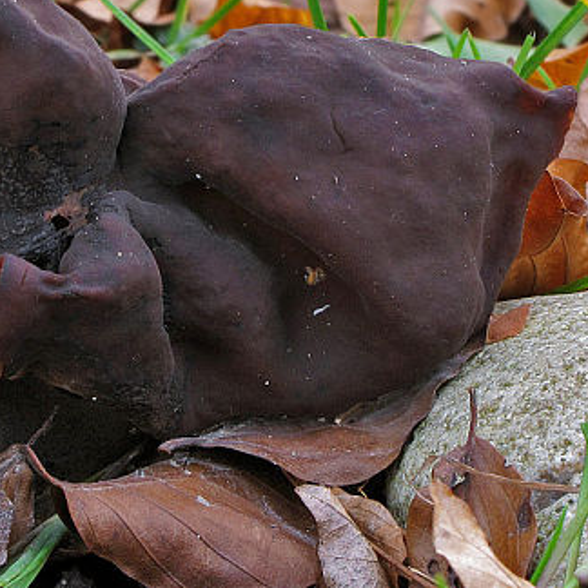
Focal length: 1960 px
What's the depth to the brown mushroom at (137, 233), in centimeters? ~21.6 centimeters
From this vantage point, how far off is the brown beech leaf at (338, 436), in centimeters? ~22.8 centimeters
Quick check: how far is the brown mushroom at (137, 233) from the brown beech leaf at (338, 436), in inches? ~1.4 inches
